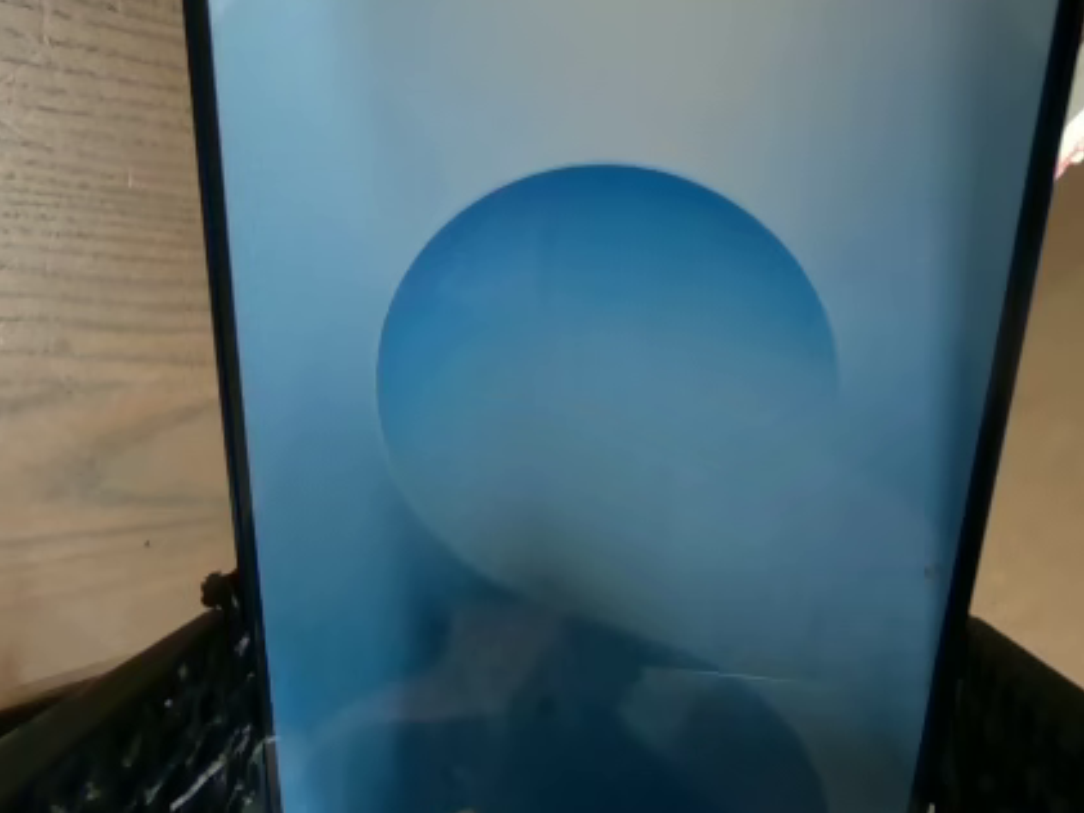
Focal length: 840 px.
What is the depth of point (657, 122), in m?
0.070
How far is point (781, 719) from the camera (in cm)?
8.7
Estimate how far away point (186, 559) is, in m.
0.314
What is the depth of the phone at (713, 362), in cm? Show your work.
Actual span ≈ 7.3 cm
Endpoints: (220, 362), (1013, 362)
Span in the image = 1013 - 220 = 793 px
Distance from the camera = focal length * actual span / span in the image = 840 * 7.3 / 793 = 7.7 cm
